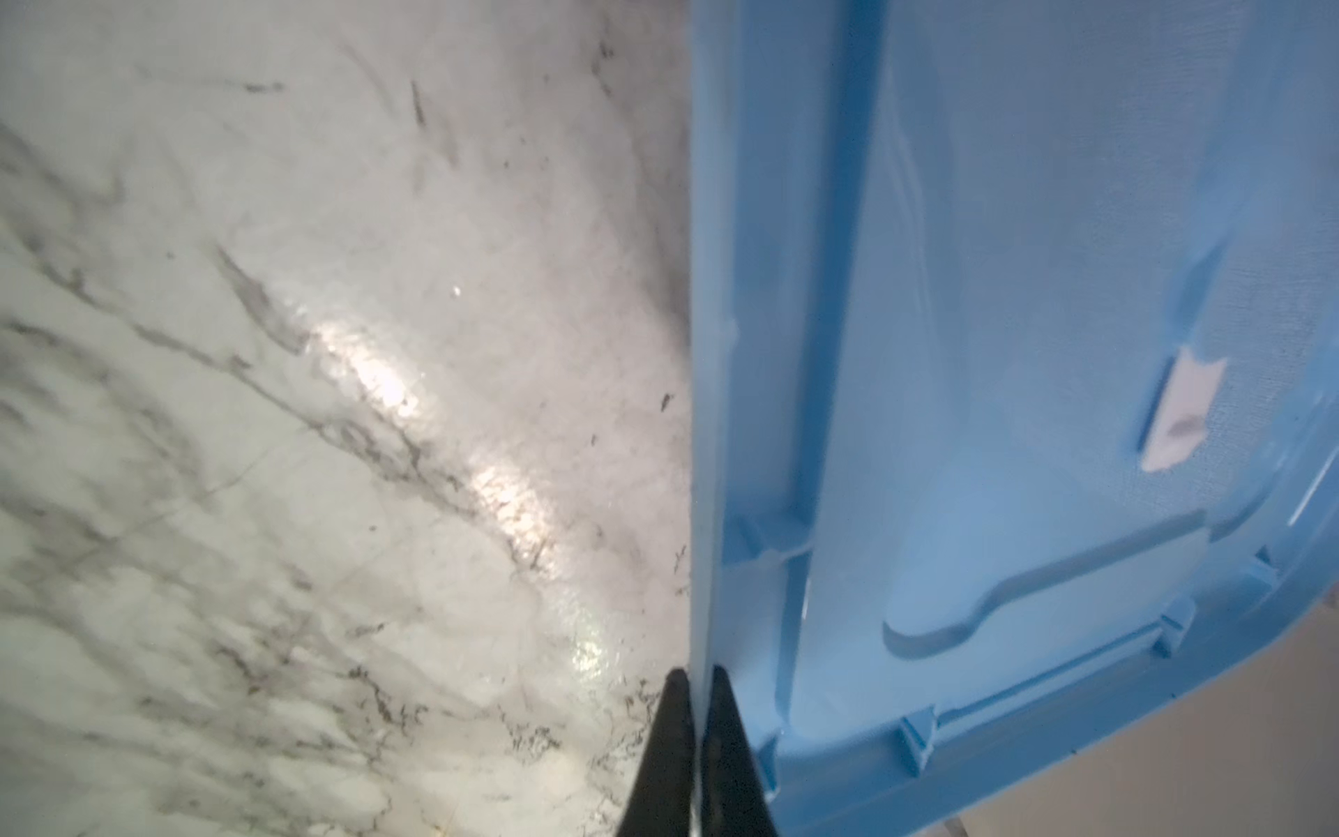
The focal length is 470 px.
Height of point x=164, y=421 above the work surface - 0.0 inches
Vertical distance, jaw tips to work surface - 2.1 inches
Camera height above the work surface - 4.4 inches
